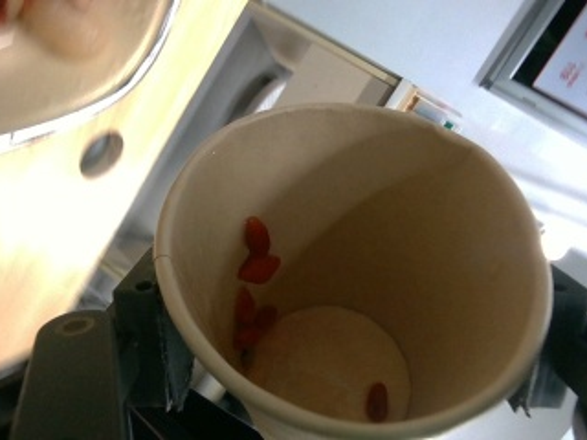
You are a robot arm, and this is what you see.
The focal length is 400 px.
Work out how far point [136, 393] is from the camera's viewpoint. Report lengths in cm.
7.7

Is point [569, 120] or the cup near [356, 275] the nearer one?
cup near [356, 275]

Estimate the distance between the camera and point [149, 101]. Report lengths in cm.
37.4

With point [0, 195] as zero, what's the depth of point [569, 224] (cm)?
128.3

What is the distance between point [0, 195] and the cup near [356, 275], measured point to point (cm)?
27.4

Measure how far point [569, 224] and point [131, 66] are from each other. Report lengths in cm.
184.0

Between point [131, 66] and point [441, 17], which is further from where the shot was taken?
point [441, 17]

Tell me the distance between point [441, 17] and point [149, 101]. Report lengths in cm.
129.8

